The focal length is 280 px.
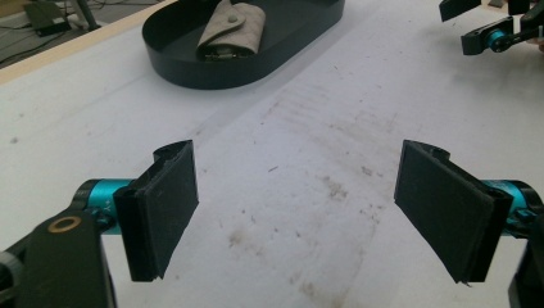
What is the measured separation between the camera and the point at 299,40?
0.307 meters

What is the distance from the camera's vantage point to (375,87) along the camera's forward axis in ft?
0.907

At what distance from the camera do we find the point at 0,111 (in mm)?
249

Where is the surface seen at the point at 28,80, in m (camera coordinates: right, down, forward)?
(-0.246, -0.075, 0.279)

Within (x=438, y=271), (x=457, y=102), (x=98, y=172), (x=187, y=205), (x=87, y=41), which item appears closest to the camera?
(x=187, y=205)

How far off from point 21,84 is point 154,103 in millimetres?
144

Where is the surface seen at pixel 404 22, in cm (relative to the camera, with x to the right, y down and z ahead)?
(18.0, -17.9, 37.5)

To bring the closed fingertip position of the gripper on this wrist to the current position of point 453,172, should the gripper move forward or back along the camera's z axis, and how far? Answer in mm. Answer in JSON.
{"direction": "back", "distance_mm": 35}

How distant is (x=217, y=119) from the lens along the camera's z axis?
243 millimetres

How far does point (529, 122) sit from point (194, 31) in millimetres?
362

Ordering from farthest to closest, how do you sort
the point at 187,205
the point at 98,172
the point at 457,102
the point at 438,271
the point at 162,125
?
1. the point at 457,102
2. the point at 162,125
3. the point at 98,172
4. the point at 438,271
5. the point at 187,205

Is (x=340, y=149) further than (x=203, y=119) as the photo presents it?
No

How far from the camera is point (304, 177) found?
0.669 feet

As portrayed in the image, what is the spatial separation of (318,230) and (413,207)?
0.292 ft

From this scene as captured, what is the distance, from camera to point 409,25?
37.1 cm

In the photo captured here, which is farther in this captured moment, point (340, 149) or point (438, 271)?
point (340, 149)

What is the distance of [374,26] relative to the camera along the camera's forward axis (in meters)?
0.365

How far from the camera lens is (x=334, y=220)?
0.598 feet

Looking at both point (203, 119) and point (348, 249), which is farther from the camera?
point (203, 119)

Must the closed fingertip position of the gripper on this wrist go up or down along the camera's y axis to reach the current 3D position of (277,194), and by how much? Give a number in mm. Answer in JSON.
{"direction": "down", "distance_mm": 21}

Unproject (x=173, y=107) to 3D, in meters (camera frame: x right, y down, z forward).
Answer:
(-0.090, -0.043, 0.254)

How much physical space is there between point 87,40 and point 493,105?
0.480 meters

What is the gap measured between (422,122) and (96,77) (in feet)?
1.047

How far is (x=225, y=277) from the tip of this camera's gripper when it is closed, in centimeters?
8.5

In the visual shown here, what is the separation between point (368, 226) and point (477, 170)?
10.5 cm

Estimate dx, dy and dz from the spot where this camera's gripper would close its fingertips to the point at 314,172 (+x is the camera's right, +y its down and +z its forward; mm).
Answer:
(22, 6, 94)

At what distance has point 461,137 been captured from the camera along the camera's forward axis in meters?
0.233
